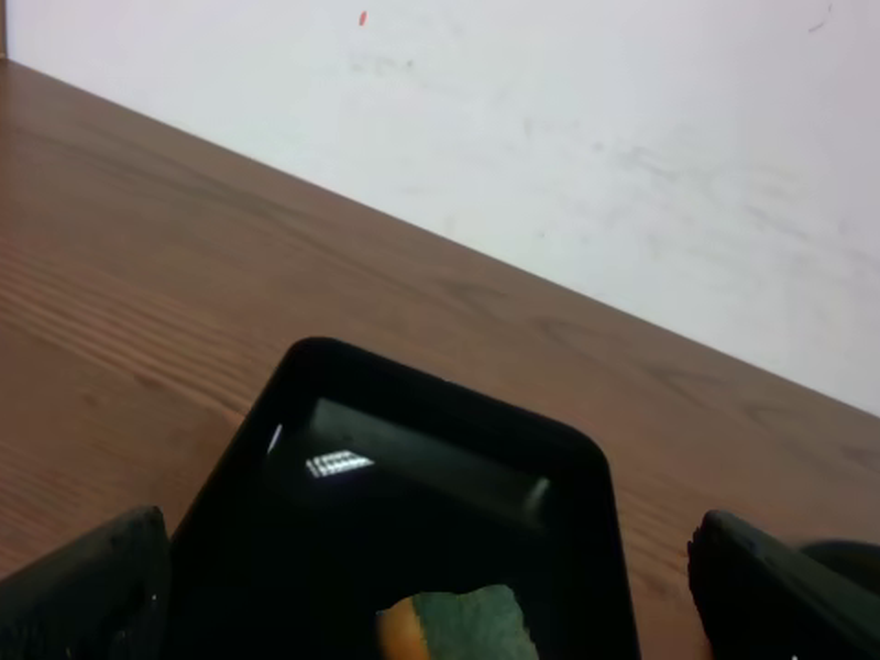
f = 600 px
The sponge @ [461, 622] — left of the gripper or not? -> No
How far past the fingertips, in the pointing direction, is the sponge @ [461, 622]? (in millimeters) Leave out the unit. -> 88
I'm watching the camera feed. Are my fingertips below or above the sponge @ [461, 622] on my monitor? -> Above
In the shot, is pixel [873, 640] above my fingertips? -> No
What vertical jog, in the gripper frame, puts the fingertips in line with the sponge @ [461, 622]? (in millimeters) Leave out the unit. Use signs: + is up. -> -133
